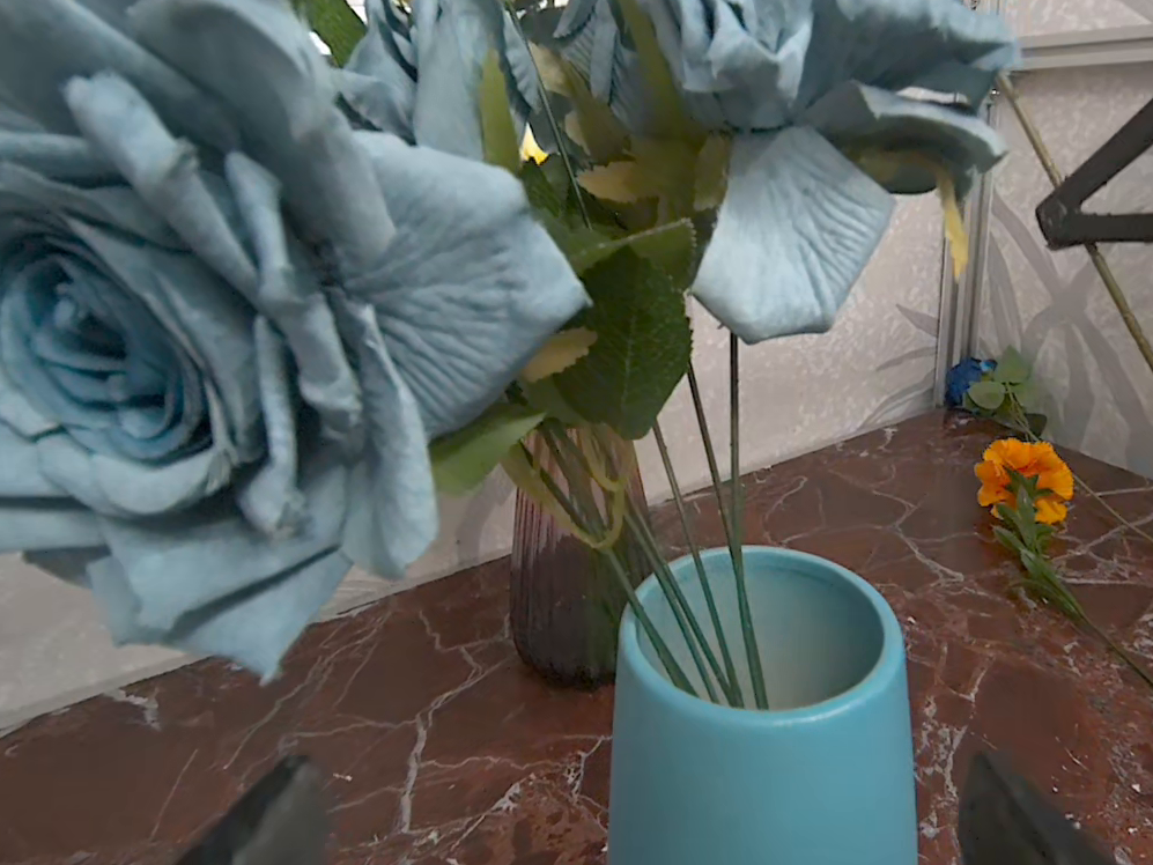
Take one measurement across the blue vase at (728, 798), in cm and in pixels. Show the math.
Real size ~ 7.2 cm
Endpoints: (610, 798), (915, 798)
Size in pixels = 915 - 610 = 305 px
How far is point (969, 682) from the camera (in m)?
0.488
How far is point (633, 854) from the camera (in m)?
0.185
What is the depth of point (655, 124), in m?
0.162
